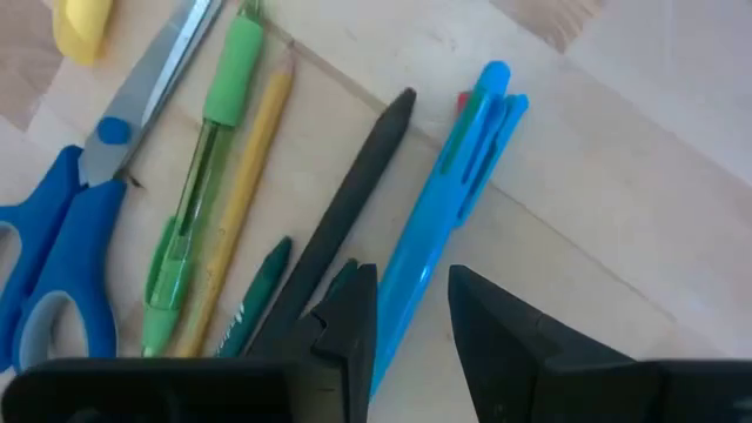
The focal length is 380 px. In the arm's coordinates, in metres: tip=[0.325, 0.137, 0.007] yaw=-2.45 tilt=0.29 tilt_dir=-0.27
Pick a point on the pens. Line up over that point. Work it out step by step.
Pens: pixel (447, 212)
Going straight down, the gripper lands at: (416, 268)
Gap right in the picture: about 0.010 m
Gap up in the picture: about 0.018 m
Picture right, in the arm's axes = (cos(yaw), sin(yaw)) = (cos(-2.45), sin(-2.45)) = (-0.770, -0.638)
Picture up, in the arm's axes = (-sin(yaw), cos(yaw)) = (0.638, -0.770)
Move = gap right * picture right + gap up * picture up = 0.010 * (-0.770, -0.638) + 0.018 * (0.638, -0.770) = (0.004, -0.020) m
Goal = tip + move = (0.325, 0.137) + (0.004, -0.020) = (0.329, 0.117) m
Distance to move = sqrt(0.004^2 + (-0.020)^2) = 0.02040 m
Lined up to begin with (within 0.02 m)? 0.02040 >= 0.02, so no
